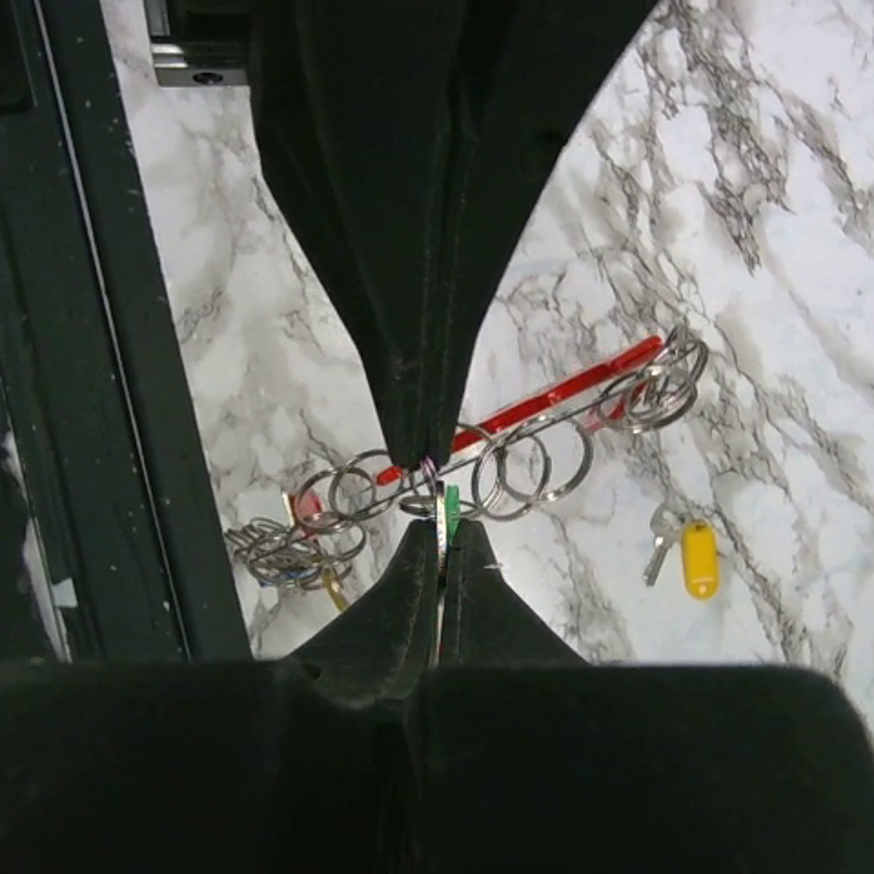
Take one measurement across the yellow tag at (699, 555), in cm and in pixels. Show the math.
True span: about 4.9 cm
Opposite edges: (697, 521), (703, 597)
Apparent span = sqrt((703 - 697)^2 + (597 - 521)^2) = 76 px
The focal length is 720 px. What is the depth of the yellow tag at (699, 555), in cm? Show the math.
Distance = focal length * true span / apparent span = 720 * 4.9 / 76 = 46.4 cm
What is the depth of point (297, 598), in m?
0.42
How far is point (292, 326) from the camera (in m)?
0.44
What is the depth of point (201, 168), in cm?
44.2
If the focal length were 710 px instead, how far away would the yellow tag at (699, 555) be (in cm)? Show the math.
Distance = focal length * true span / apparent span = 710 * 4.9 / 76 = 45.8 cm
